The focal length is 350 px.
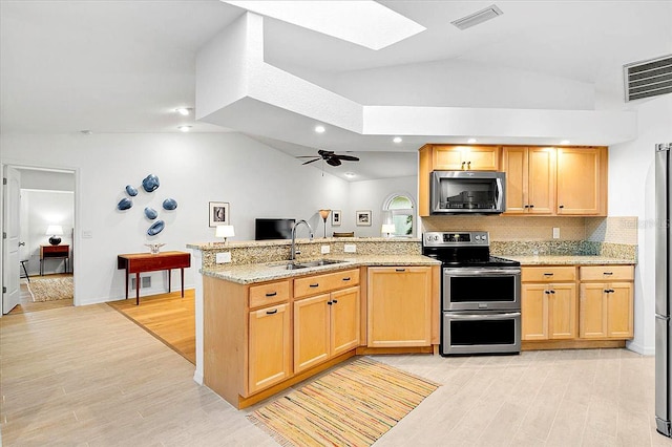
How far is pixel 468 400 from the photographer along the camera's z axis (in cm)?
246

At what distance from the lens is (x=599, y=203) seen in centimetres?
373

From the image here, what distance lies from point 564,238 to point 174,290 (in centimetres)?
622

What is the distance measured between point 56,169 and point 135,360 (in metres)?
3.54

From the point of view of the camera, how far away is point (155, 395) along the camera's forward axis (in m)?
2.57

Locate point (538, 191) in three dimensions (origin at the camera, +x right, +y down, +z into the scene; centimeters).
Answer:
(217, -34, 371)

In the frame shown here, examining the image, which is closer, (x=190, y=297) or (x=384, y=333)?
(x=384, y=333)

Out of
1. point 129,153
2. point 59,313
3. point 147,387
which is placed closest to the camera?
point 147,387

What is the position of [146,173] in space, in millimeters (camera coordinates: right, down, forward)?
(-3261, -858, 5938)

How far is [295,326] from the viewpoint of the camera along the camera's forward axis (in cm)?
260

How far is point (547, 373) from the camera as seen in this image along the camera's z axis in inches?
114

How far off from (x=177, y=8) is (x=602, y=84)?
162 inches

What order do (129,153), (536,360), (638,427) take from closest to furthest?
(638,427) → (536,360) → (129,153)

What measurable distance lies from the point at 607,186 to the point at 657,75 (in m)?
1.22

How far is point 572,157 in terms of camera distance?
373cm

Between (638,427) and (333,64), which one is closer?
(638,427)

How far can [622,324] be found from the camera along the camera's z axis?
11.1 ft

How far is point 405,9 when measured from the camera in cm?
251

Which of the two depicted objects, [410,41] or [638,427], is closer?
[638,427]

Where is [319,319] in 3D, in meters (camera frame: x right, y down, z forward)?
(-0.13, 0.78, 2.80)

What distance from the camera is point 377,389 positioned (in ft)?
8.57

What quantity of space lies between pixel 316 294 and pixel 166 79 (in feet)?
7.92

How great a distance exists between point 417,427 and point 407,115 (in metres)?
2.62
